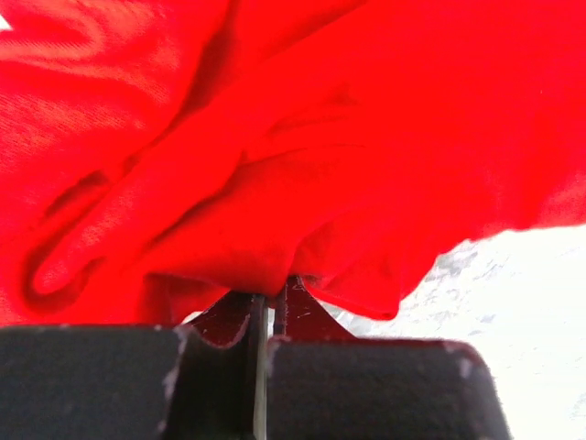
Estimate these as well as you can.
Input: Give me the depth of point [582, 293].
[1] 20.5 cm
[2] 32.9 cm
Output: 1
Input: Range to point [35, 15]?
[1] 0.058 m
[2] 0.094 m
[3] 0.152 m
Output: 2
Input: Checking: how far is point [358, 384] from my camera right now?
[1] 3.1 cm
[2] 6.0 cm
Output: 1
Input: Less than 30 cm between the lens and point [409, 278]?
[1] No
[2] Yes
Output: 2
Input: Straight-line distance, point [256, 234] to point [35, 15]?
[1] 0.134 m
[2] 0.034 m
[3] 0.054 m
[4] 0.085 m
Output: 4
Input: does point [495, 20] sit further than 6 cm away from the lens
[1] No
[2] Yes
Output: 2
